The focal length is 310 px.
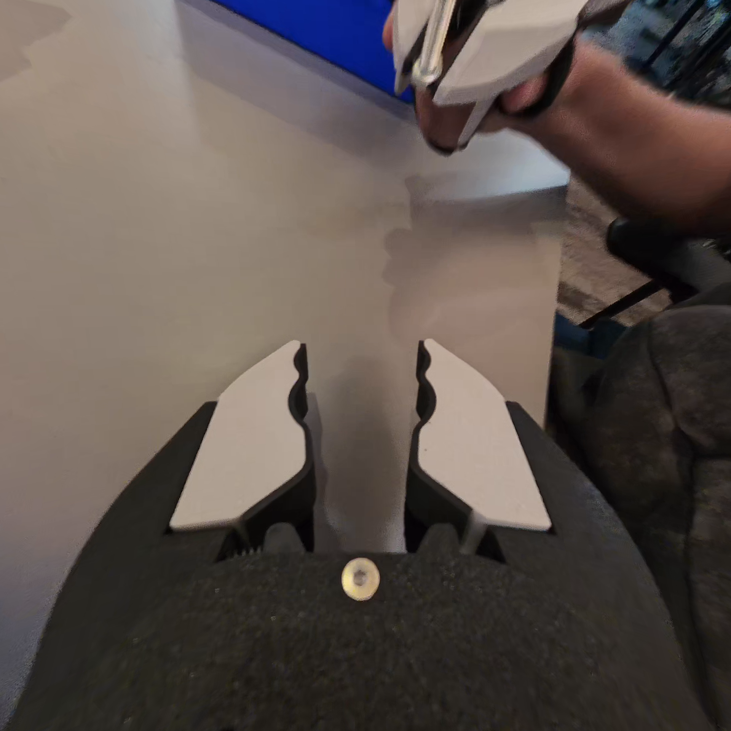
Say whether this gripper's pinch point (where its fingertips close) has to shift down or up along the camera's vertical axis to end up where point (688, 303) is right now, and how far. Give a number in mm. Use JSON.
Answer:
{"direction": "up", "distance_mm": 40}

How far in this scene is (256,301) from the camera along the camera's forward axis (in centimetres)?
18.3

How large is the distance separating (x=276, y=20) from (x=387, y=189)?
8.50 inches

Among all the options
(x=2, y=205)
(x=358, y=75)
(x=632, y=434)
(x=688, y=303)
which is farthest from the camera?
(x=358, y=75)

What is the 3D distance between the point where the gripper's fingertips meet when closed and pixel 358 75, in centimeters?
32.2

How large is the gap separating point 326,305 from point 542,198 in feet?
0.83

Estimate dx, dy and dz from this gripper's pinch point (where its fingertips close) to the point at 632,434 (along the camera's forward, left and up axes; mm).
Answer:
(73, -189, -58)

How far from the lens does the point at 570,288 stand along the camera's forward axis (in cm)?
136.0

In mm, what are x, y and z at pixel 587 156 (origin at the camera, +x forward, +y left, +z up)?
(263, -190, 179)

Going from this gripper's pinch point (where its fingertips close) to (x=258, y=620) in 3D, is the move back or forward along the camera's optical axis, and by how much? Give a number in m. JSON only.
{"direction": "back", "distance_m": 0.099}

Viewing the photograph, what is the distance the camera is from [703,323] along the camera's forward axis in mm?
211

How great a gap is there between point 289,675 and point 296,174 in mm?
271

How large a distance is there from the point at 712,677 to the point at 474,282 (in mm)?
235

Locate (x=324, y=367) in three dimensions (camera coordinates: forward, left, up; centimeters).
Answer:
(17.6, 2.4, -0.1)

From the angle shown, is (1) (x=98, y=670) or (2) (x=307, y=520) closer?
(1) (x=98, y=670)

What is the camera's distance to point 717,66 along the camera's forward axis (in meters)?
2.34

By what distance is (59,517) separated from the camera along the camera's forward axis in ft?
0.41

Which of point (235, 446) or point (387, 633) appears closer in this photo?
point (387, 633)

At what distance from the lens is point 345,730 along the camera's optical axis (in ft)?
0.12

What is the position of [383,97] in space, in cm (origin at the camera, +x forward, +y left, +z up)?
(30.4, -1.8, 26.6)

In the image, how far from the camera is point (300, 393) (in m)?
0.10

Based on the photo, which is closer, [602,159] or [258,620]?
[258,620]

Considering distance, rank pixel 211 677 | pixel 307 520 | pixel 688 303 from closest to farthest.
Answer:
pixel 211 677, pixel 307 520, pixel 688 303

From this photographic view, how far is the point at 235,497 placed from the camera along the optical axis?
0.07m

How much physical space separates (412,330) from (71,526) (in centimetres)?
18.9

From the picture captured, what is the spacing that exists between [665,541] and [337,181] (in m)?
0.32

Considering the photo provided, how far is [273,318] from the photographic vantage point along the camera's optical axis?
0.18 metres
